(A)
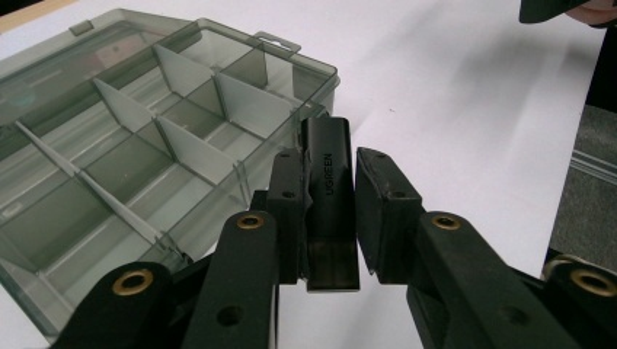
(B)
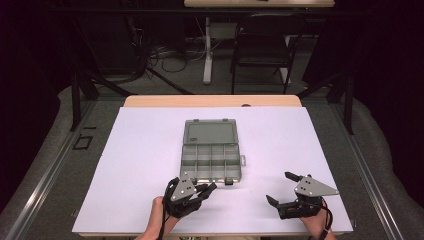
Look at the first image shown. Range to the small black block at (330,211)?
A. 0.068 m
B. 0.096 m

B.

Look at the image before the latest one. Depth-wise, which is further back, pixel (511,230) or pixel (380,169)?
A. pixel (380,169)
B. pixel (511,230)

B.

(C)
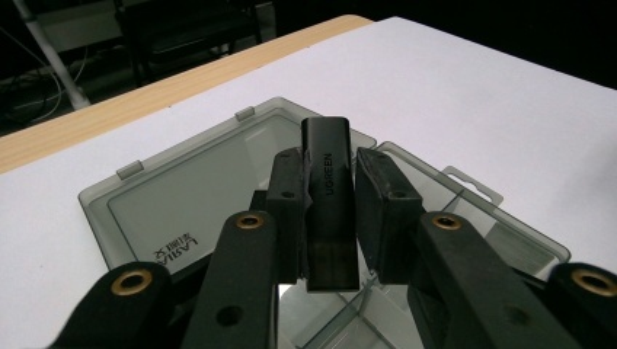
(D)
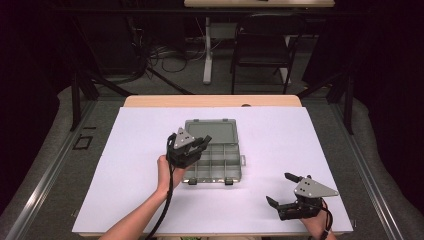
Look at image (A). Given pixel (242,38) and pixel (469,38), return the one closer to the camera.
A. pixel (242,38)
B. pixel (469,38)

A.

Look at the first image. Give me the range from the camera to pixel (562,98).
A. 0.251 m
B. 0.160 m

A.

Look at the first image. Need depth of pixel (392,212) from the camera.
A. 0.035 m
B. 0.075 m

B.

